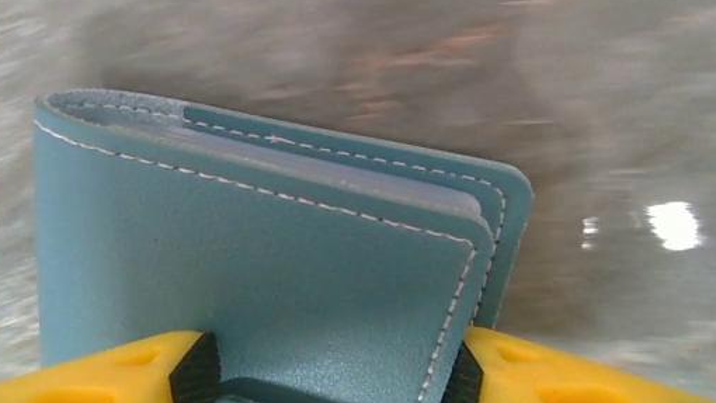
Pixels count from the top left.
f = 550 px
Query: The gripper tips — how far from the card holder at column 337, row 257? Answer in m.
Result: 0.024 m.
